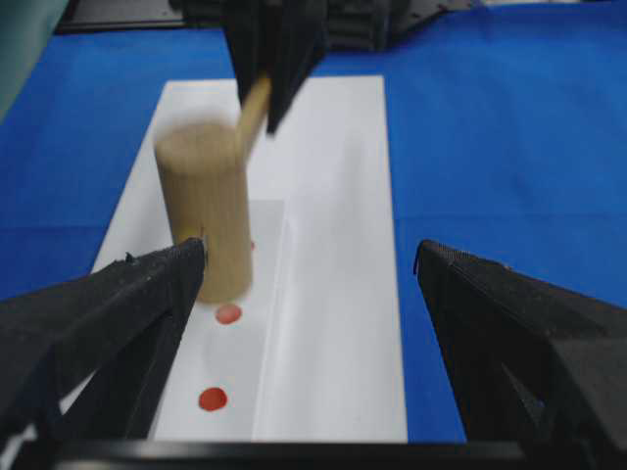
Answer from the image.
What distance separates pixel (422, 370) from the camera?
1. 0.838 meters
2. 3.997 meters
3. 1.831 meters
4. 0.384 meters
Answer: 4
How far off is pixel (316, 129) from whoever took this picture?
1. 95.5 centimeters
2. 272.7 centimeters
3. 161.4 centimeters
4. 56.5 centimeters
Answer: 4
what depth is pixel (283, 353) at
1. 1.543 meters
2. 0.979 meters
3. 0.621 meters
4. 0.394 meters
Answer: 4
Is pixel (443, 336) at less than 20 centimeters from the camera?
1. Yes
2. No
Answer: 1
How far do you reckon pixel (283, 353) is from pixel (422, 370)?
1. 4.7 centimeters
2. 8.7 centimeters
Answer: 2
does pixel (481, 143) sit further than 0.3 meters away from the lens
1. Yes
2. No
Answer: 1
